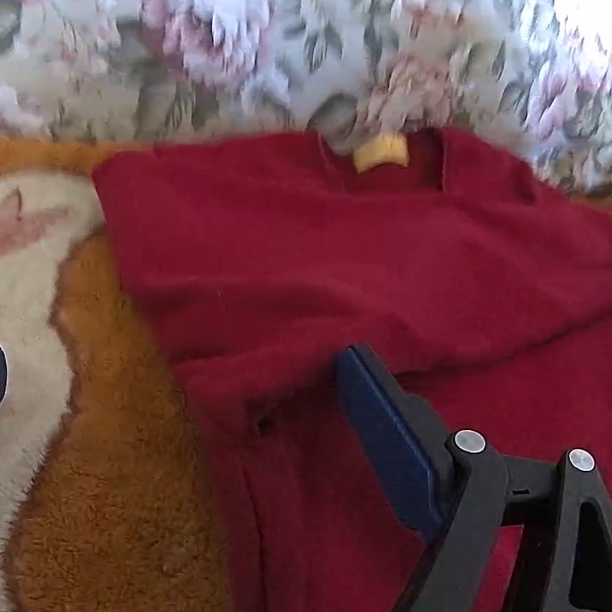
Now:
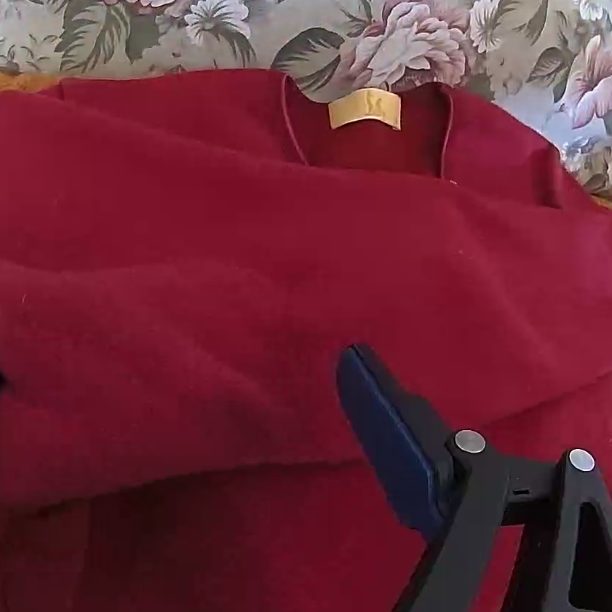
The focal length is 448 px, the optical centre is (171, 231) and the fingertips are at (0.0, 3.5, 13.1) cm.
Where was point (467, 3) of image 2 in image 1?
[446, 57]
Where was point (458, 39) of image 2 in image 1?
[442, 88]
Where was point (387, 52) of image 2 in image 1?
[391, 106]
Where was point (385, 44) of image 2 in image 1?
[389, 100]
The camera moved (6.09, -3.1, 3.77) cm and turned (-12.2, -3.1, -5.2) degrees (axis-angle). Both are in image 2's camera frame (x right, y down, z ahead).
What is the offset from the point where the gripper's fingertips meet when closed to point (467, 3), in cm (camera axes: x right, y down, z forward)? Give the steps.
In image 1: (446, 57)
Lens distortion: too large to triangulate
Depth by eye ≈ 18.3 cm
Right of the camera ≈ 16.3 cm
Down from the camera ≈ -12.6 cm
From the fingertips = (right, down, depth) − fingertips = (16.3, -12.6, 18.3) − (0.0, 3.5, 13.1) = (16.3, -16.1, 5.2) cm
Between the fingers? no
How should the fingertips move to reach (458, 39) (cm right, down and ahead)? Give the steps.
In image 1: (442, 88)
Lens distortion: too large to triangulate
Depth by eye ≈ 19.6 cm
Right of the camera ≈ 16.0 cm
Down from the camera ≈ -10.7 cm
From the fingertips = (right, down, depth) − fingertips = (16.0, -10.7, 19.6) − (0.0, 3.5, 13.1) = (16.0, -14.2, 6.5) cm
Between the fingers? no
